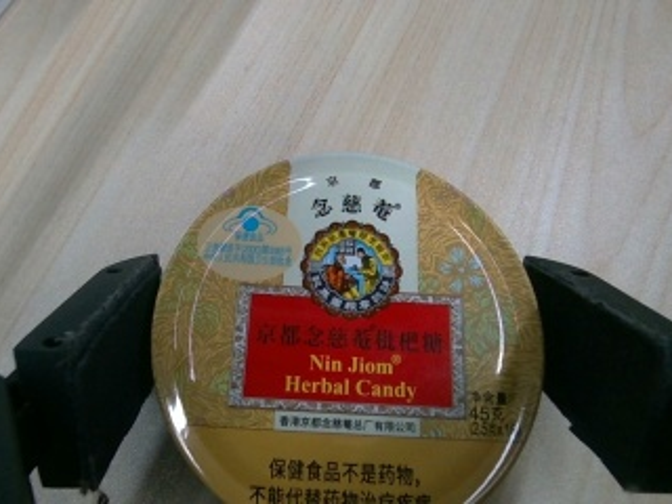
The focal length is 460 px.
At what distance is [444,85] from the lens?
12.6 centimetres

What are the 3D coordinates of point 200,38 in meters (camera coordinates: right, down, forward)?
(-0.037, -0.059, 0.123)

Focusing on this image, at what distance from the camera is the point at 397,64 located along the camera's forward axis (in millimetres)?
127

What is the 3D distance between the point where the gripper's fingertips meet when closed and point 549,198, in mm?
58

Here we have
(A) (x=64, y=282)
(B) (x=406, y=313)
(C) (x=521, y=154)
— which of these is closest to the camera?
(B) (x=406, y=313)

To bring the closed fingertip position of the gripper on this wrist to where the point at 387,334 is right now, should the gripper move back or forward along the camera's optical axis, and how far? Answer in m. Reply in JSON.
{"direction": "back", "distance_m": 0.039}

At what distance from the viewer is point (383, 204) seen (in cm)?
8.1

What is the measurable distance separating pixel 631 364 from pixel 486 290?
0.02 m

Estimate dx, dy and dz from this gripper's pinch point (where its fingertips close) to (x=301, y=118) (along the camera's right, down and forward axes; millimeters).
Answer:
(-9, -43, 5)

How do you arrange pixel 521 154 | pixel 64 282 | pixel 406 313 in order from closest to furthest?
pixel 406 313, pixel 64 282, pixel 521 154

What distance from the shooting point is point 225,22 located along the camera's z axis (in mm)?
125

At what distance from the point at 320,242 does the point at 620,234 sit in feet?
0.28

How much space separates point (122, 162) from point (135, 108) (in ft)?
0.05

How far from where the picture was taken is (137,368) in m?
0.08

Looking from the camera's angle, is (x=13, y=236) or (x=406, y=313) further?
(x=13, y=236)

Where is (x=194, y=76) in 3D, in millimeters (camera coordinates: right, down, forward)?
(-38, -47, 119)

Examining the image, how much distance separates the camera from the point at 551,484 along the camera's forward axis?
0.10m

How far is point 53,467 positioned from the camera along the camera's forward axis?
0.06 meters

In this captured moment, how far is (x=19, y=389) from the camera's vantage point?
5.9 cm

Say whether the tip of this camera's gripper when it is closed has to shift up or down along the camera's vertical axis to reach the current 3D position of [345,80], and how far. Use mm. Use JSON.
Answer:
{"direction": "up", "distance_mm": 54}

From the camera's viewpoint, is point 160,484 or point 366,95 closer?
point 160,484

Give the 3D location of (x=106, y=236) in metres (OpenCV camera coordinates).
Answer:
(-0.056, -0.004, 0.106)

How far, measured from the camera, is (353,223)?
7.6cm

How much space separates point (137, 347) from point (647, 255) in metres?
0.12

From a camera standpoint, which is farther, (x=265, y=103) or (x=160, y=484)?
(x=265, y=103)

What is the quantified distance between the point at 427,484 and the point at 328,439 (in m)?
0.02
